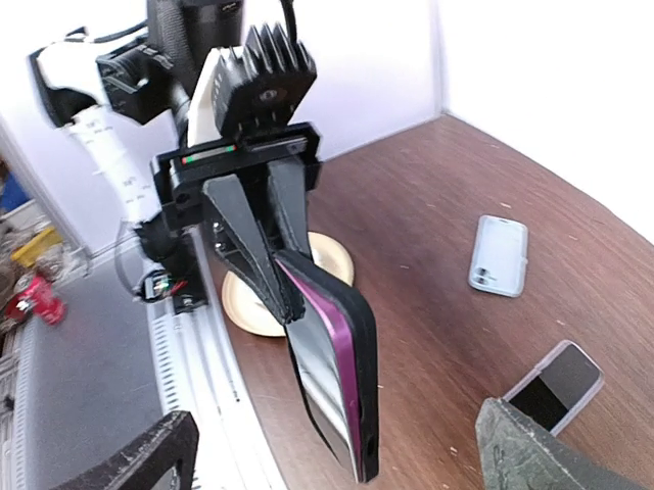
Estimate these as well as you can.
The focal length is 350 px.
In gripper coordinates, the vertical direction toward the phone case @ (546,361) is down.
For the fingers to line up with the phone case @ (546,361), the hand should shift 0.265 m to the right.
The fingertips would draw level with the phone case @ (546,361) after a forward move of 0.207 m.
